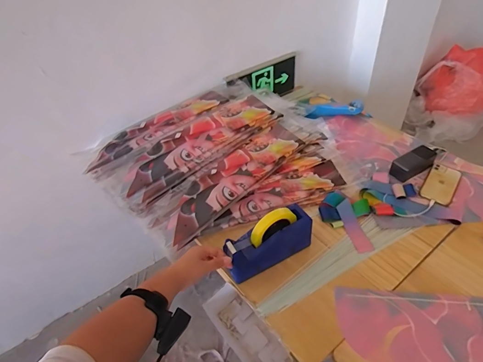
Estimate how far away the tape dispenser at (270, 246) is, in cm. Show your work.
Edges: (230, 269), (312, 223)
True span across the view ≈ 20.6 cm
Span in pixels = √((312 - 230)² + (269 - 223)²) = 94 px
Focal length ≈ 320 px
Distance from the camera = focal length · true span / span in pixels = 320 · 20.6 / 94 = 70.1 cm
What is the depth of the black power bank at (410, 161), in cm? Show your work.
Edges: (390, 175), (435, 150)
True span across the view ≈ 15.1 cm
Span in pixels = √((435 - 390)² + (175 - 150)²) = 51 px
Distance from the camera = focal length · true span / span in pixels = 320 · 15.1 / 51 = 94.7 cm
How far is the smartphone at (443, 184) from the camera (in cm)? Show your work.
Edges: (447, 166), (433, 201)
True span across the view ≈ 10.3 cm
Span in pixels = √((447 - 433)² + (201 - 166)²) = 38 px
Distance from the camera = focal length · true span / span in pixels = 320 · 10.3 / 38 = 86.7 cm
